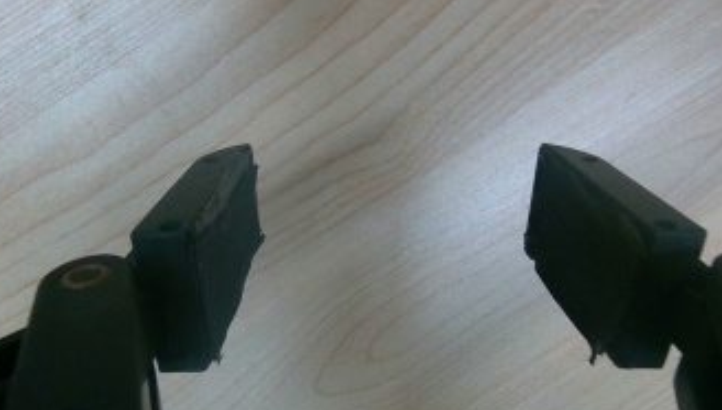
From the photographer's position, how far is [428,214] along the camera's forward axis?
16.6 cm

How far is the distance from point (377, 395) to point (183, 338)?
0.109 meters

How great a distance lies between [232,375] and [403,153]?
0.098 metres

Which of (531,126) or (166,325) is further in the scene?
(531,126)

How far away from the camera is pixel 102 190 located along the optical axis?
6.27 inches

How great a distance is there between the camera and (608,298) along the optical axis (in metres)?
0.083

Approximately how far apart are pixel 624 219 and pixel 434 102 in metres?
0.093

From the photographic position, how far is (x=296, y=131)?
0.160m

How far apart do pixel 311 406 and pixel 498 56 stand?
5.46 inches

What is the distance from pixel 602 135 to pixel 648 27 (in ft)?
0.133

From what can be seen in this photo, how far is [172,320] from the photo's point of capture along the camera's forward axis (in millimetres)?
79

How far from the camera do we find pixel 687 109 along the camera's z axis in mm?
167

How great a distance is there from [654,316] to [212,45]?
0.143m

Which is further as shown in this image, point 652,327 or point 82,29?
point 82,29

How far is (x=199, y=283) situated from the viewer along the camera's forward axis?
0.077 metres

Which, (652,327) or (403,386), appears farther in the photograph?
(403,386)

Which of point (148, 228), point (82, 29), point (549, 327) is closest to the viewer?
point (148, 228)

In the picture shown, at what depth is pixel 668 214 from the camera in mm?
78

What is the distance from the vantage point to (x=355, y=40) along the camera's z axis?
0.158 metres

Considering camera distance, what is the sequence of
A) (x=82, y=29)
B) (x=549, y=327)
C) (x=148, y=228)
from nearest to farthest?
1. (x=148, y=228)
2. (x=82, y=29)
3. (x=549, y=327)

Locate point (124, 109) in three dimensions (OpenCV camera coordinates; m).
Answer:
(-0.078, -0.032, 0.157)

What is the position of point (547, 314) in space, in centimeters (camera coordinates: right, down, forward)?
(6.7, 3.9, 17.2)

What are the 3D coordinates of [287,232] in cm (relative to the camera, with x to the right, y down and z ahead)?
(-2.5, 0.9, 16.4)
